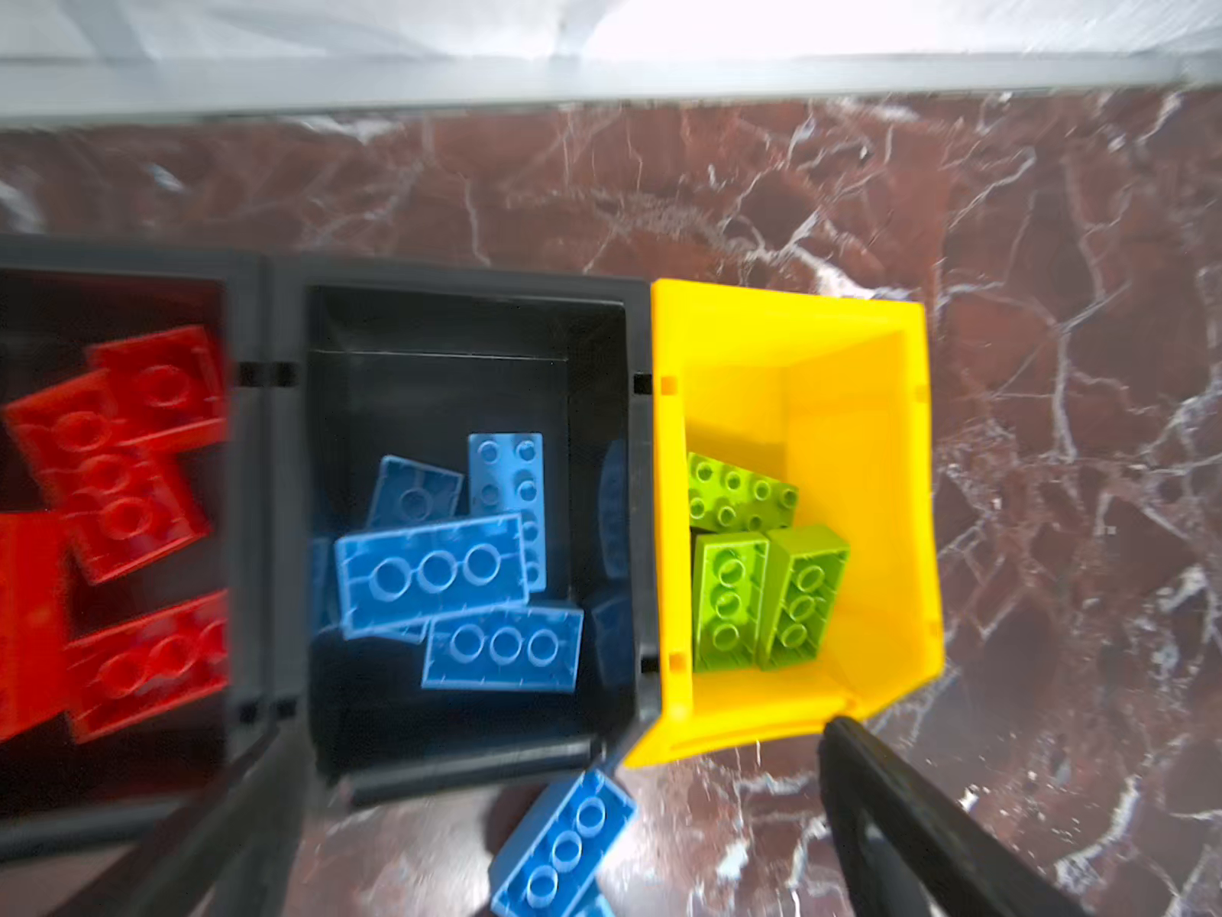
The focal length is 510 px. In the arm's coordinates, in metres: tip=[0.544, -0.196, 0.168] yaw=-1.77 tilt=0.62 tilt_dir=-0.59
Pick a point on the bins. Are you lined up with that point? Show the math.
Bins: at (666, 444)
Where the gripper would land if it went straight down: (490, 617)
Gap right in the picture ≈ 0.054 m
Gap up in the picture ≈ 0.062 m
Picture right, in the arm's axes = (cos(yaw), sin(yaw)) = (cos(-1.77), sin(-1.77)) = (-0.198, -0.980)
Picture up, in the arm's axes = (-sin(yaw), cos(yaw)) = (0.980, -0.198)
Move = gap right · picture right + gap up · picture up = 0.054 · (-0.198, -0.980) + 0.062 · (0.980, -0.198) = (0.050, -0.065) m
Target = tip + move = (0.544, -0.196) + (0.050, -0.065) = (0.594, -0.261) m
Length of the move = √(0.050² + (-0.065)²) = 0.082 m
Lined up (within 0.02 m)? 0.082 ≥ 0.02, so no
